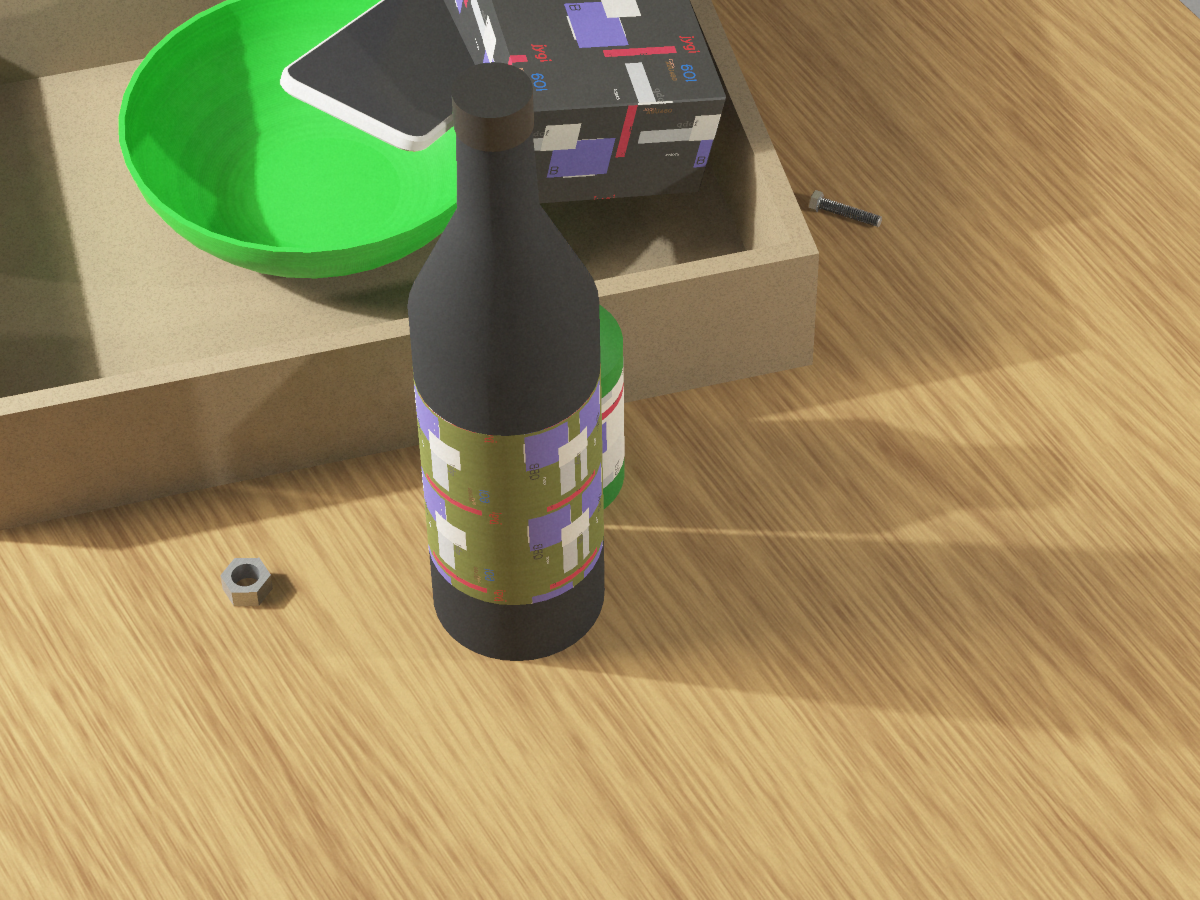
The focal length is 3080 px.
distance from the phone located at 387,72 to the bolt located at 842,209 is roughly 0.24 metres
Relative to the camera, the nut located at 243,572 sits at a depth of 1.37 metres.
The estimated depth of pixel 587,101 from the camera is 1.40 metres.
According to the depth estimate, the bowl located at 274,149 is 1.54 metres from the camera.
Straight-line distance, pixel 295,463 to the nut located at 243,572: 0.07 metres.
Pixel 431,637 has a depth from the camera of 1.35 metres.
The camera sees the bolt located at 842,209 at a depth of 1.50 metres.
